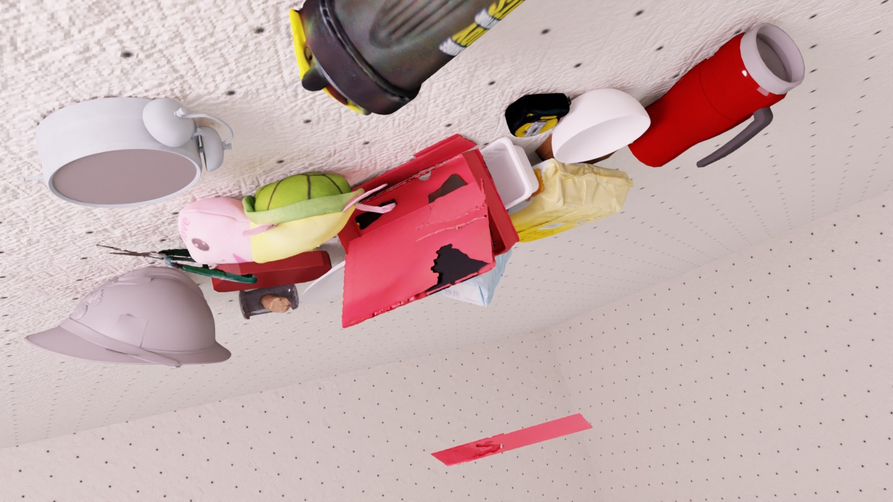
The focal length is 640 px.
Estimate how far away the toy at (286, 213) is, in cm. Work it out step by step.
Opposite edges: (181, 238), (387, 184)
Actual size across the line of sight ≈ 23.8 cm
Size in the image = sqrt((387 - 181)^2 + (238 - 184)^2) = 213 px
Distance = focal length * actual size / size in the image = 640 * 23.8 / 213 = 71.5 cm
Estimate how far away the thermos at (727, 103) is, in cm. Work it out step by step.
Opposite edges: (640, 161), (795, 44)
Actual size across the line of sight ≈ 22.6 cm
Size in the image = sqrt((795 - 640)^2 + (161 - 44)^2) = 194 px
Distance = focal length * actual size / size in the image = 640 * 22.6 / 194 = 74.6 cm
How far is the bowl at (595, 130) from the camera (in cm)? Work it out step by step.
Opposite edges: (551, 148), (648, 114)
Actual size across the line of sight ≈ 12.0 cm
Size in the image = sqrt((648 - 551)^2 + (148 - 114)^2) = 103 px
Distance = focal length * actual size / size in the image = 640 * 12.0 / 103 = 74.6 cm
